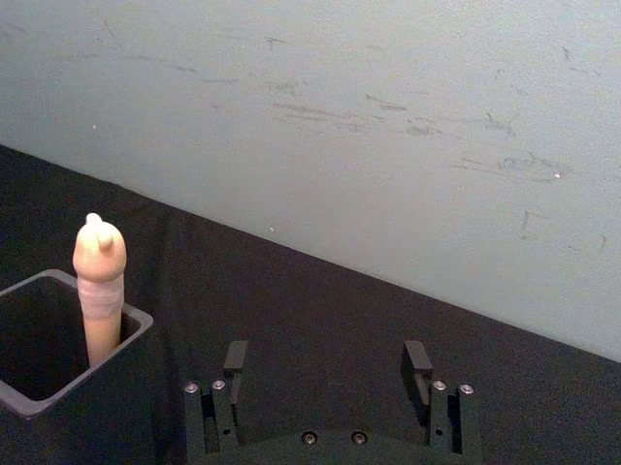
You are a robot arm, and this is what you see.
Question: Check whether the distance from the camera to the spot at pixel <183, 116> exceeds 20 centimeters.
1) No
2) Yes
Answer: 2)

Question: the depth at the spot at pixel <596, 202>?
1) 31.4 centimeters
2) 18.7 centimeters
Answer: 1)

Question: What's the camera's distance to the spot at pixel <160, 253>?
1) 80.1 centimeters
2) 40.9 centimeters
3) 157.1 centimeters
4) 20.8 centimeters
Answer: 2)

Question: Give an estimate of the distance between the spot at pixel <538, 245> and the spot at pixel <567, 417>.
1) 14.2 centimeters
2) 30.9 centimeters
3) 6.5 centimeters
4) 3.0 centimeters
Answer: 1)

